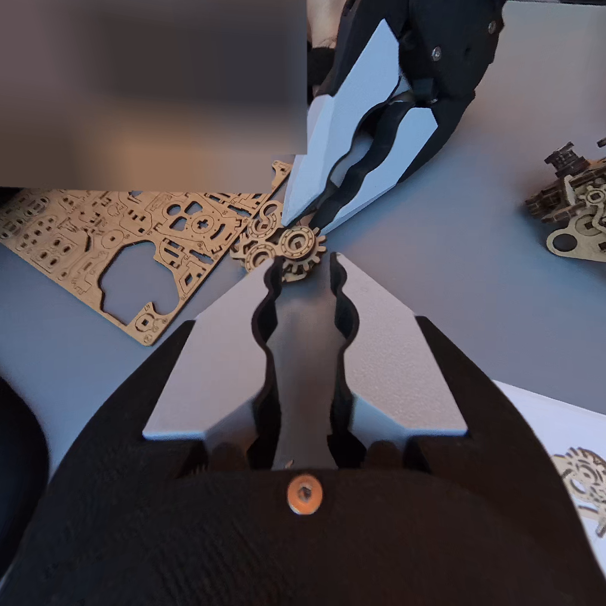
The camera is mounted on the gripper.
| the spot at pixel (x=16, y=362) observed depth | 17.9 cm |
| the spot at pixel (x=473, y=60) camera depth | 15.6 cm |
| range to the spot at pixel (x=603, y=153) | 18.4 cm |
